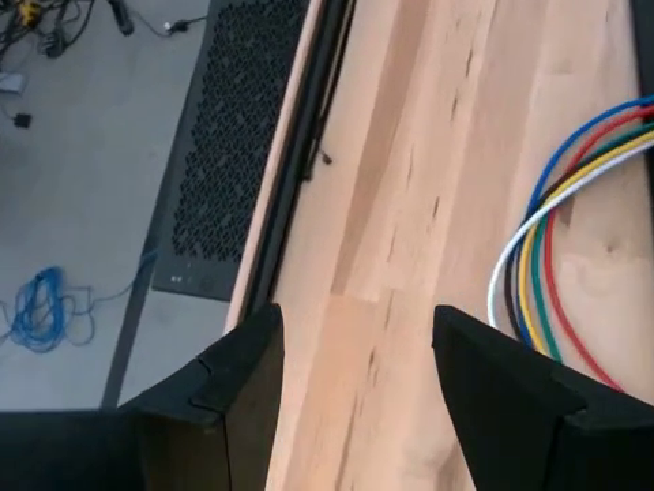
Which one is more distant from the lens: the spot at x=597, y=314 or the spot at x=612, y=431?
Options: the spot at x=597, y=314 | the spot at x=612, y=431
Answer: the spot at x=597, y=314
Depth estimate for the spot at x=560, y=375, please.
Options: 3.2 cm | 6.9 cm
Answer: 6.9 cm
Of the two, the spot at x=536, y=291 and the spot at x=564, y=378, which one is farther back?
Options: the spot at x=564, y=378 | the spot at x=536, y=291
Answer: the spot at x=536, y=291
i need the depth for the spot at x=339, y=442
Options: 25.2 cm | 36.1 cm
Answer: 36.1 cm
At what distance from the camera does the spot at x=190, y=345 appear?
Options: 142.1 cm | 307.1 cm
Answer: 142.1 cm
